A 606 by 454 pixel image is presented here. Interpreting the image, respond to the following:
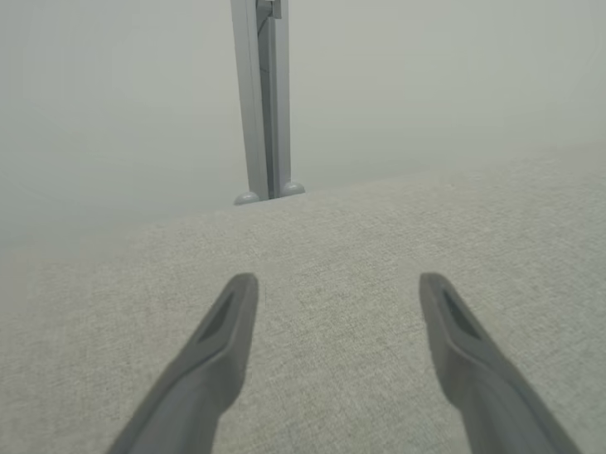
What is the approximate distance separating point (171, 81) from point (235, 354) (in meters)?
0.50

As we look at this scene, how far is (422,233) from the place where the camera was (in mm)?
260

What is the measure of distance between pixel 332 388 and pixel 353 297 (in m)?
0.06

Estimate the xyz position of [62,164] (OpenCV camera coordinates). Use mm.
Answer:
(-279, -72, 506)

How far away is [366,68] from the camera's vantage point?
60.2cm

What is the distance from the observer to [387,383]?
0.15 m

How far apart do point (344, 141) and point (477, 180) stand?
0.32 m

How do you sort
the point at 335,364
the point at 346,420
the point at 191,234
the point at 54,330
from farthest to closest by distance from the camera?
the point at 191,234
the point at 54,330
the point at 335,364
the point at 346,420

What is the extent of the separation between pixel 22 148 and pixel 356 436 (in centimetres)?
50.4

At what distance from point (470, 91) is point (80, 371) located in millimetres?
703

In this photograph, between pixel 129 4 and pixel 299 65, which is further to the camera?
pixel 299 65

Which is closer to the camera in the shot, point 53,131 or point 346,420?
point 346,420

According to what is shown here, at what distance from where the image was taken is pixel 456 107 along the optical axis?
2.265 ft

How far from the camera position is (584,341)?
0.17 m

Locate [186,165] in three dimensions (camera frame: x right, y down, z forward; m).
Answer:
(-0.151, -0.081, 0.564)

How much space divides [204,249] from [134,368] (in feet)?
0.31

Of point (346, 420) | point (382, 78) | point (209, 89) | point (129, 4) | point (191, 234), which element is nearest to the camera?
point (346, 420)

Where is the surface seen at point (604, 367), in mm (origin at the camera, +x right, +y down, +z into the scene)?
(131, 61, 157)

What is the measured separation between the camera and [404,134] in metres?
0.68

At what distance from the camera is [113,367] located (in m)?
0.17

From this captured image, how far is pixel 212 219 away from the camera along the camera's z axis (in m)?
0.30

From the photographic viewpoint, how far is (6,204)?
0.50 metres

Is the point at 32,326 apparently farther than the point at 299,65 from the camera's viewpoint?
No
